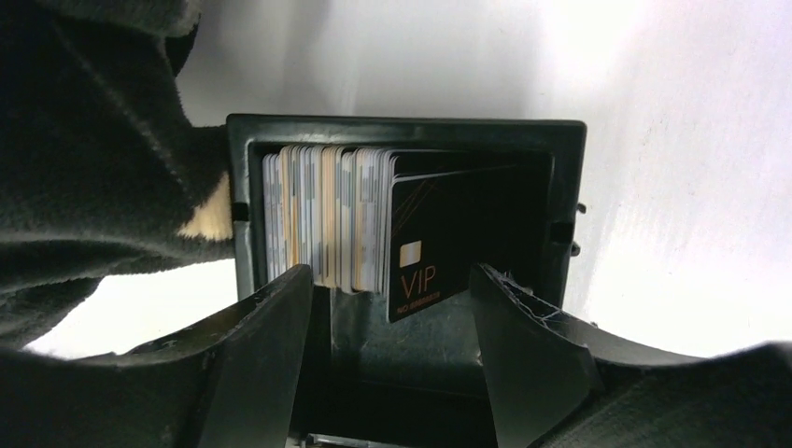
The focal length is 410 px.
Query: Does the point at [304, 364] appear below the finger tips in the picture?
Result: Yes.
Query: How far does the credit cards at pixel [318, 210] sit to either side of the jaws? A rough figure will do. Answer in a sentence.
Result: To line the gripper up with the credit cards at pixel [318, 210], it needs to move 26mm to the left.
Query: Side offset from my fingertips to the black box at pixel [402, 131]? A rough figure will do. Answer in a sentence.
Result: For the fingers to line up with the black box at pixel [402, 131], the hand should shift 4mm to the right.
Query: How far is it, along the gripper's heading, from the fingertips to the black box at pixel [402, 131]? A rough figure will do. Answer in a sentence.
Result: The along-axis distance from the fingertips to the black box at pixel [402, 131] works out to 28mm.
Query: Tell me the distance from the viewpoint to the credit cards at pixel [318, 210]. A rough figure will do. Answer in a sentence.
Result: The depth at the credit cards at pixel [318, 210] is 147mm.
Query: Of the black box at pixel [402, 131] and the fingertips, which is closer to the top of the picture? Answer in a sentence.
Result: The black box at pixel [402, 131] is nearer the top of the picture than the fingertips.
